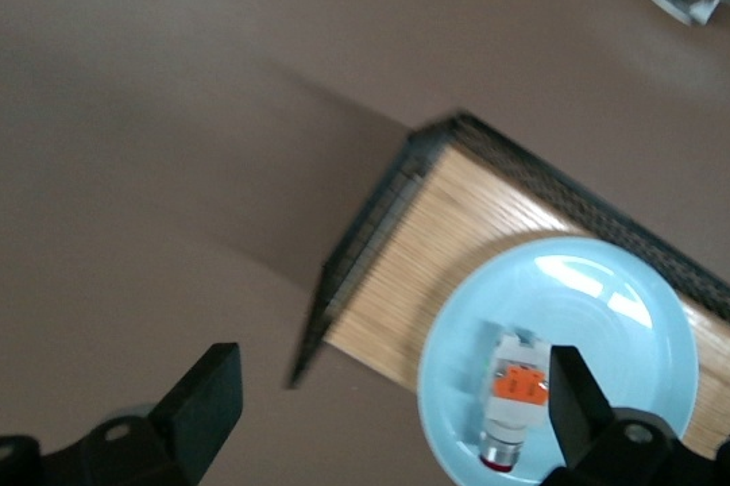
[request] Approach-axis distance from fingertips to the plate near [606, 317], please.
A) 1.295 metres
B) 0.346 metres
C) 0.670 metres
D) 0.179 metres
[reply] D) 0.179 metres
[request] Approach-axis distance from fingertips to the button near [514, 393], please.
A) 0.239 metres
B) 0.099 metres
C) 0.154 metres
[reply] C) 0.154 metres
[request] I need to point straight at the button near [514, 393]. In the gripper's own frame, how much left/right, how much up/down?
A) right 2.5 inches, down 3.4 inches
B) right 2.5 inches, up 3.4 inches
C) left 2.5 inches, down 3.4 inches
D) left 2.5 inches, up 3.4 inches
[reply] A) right 2.5 inches, down 3.4 inches
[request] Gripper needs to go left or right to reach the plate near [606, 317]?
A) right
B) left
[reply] A) right
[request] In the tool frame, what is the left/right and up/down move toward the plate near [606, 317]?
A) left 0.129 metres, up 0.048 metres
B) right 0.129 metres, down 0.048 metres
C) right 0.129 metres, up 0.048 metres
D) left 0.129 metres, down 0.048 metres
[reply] B) right 0.129 metres, down 0.048 metres
